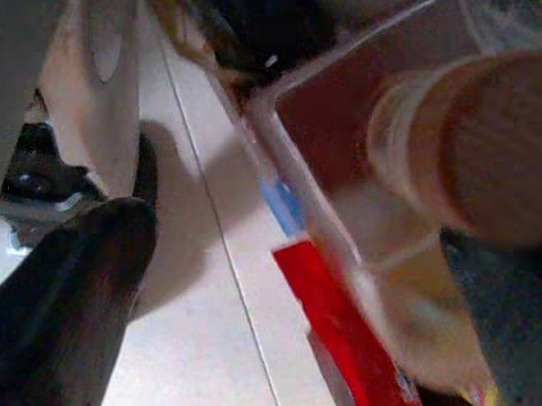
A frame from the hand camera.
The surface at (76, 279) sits 6.7 cm from the camera.
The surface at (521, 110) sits 6.2 cm from the camera.
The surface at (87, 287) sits 6.9 cm from the camera.
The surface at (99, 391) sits 8.2 cm from the camera.
